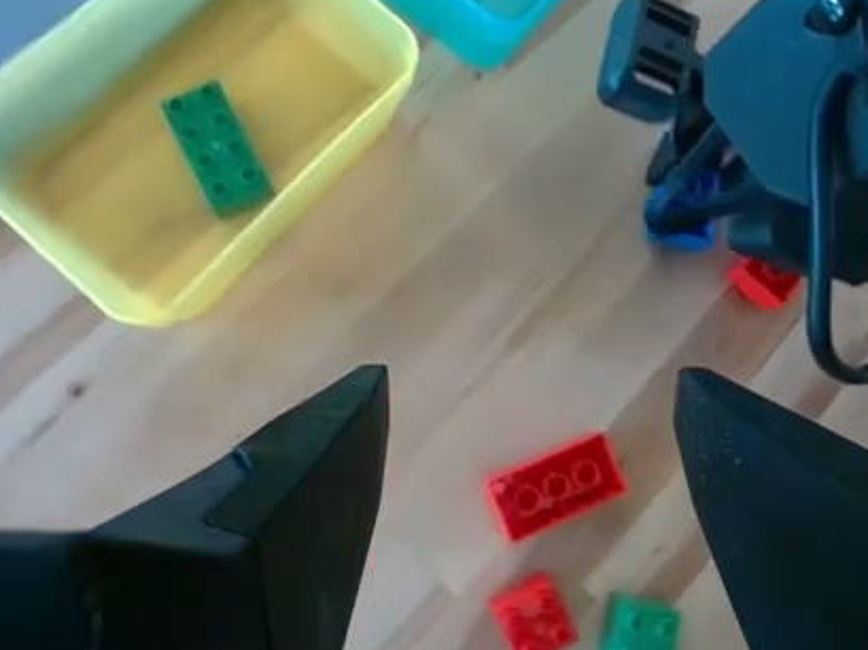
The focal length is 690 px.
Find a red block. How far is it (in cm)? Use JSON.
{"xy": [569, 481], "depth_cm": 34.3}
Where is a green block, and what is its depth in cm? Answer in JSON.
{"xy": [202, 117], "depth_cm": 34.7}
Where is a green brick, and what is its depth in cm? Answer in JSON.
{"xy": [639, 619], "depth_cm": 33.7}
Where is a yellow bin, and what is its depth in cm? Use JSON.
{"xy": [234, 9], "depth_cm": 37.7}
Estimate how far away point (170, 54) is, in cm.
36.6
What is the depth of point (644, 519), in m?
0.362
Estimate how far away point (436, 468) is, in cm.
35.1
